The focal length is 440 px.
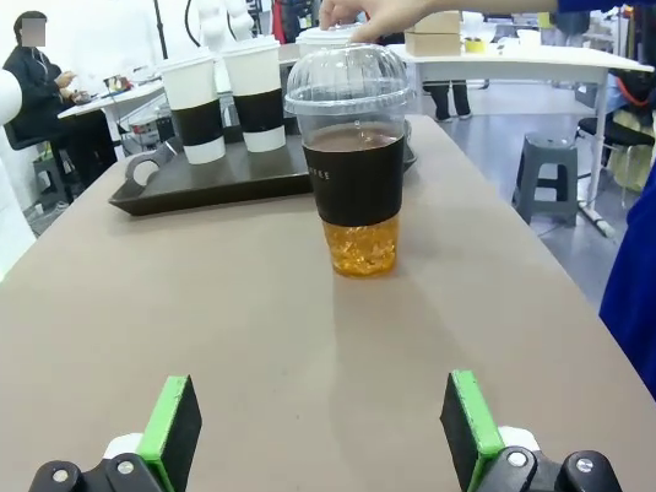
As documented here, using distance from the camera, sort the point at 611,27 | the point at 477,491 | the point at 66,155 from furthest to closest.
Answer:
the point at 611,27, the point at 66,155, the point at 477,491

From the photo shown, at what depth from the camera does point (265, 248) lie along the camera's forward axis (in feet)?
1.387

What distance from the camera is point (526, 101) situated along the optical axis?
4327 mm

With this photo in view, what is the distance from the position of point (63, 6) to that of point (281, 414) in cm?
318.8

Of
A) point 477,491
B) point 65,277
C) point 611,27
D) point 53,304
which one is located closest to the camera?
point 477,491

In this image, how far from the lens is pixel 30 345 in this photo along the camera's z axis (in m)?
0.324

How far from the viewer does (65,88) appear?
2.294 meters

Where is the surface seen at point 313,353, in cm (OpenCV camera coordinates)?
(-1.0, 7.2, 29.0)

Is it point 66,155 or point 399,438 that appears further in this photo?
point 66,155

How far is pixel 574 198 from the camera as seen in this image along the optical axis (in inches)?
80.26

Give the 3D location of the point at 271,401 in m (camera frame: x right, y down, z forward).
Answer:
(-0.034, 0.094, 0.256)

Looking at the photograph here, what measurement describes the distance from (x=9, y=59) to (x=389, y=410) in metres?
3.135

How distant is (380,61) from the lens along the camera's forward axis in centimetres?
28.3

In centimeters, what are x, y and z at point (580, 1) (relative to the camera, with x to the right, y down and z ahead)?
(28.6, -27.9, 39.4)

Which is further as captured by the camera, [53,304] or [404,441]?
[53,304]

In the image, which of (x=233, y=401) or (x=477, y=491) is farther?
(x=233, y=401)

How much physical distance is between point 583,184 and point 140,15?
2818 mm

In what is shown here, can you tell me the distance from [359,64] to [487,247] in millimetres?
198

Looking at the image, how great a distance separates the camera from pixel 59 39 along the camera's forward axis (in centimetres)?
239.3

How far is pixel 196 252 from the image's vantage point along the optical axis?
0.433m

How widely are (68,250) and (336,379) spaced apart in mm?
393

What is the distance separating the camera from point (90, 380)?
28.3cm

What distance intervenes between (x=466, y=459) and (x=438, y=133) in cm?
63.7
